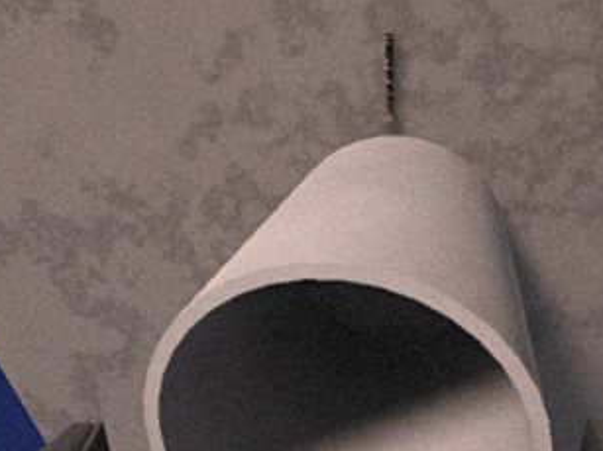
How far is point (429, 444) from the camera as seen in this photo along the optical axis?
0.496 feet

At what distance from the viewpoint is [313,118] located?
19.8 centimetres

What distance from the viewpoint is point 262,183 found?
8.26 inches

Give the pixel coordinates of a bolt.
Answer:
(389,102)

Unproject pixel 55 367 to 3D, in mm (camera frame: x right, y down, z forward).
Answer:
(-109, 65, 264)

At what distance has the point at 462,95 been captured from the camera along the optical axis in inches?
7.20

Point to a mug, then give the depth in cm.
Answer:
[360,381], 18.7 cm

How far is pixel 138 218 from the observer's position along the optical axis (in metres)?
0.227

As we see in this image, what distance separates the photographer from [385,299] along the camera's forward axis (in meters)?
0.208

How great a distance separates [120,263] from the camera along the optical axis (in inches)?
9.31

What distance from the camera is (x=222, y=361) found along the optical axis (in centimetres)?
14.7
